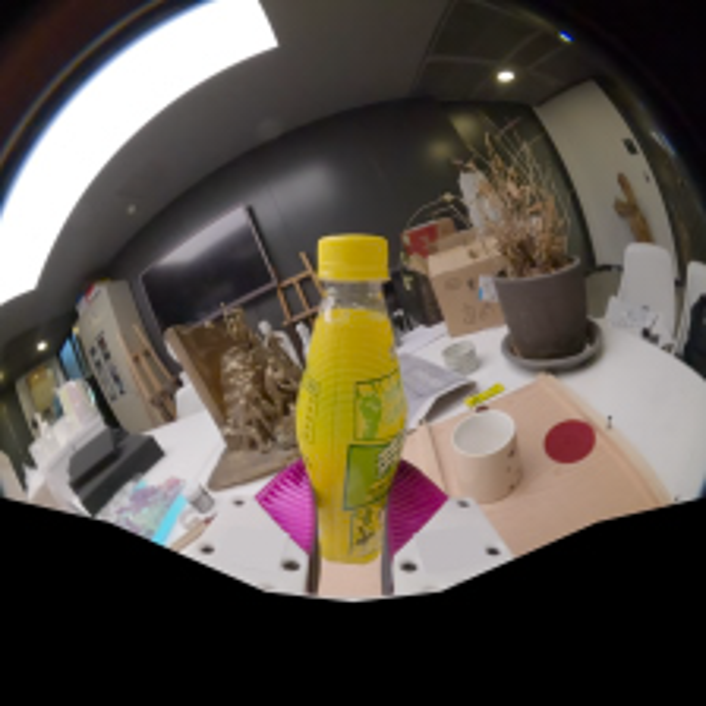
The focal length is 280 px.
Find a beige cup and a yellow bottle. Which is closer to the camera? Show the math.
Beige cup: at (490, 468), depth ≈ 27.0 cm
Yellow bottle: at (351, 405), depth ≈ 10.0 cm
Comparison: 10.0 < 27.0
Closer: yellow bottle
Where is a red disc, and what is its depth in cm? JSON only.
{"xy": [568, 442], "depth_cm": 29.4}
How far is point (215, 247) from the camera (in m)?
2.27
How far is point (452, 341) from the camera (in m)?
0.85
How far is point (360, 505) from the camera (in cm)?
11.4
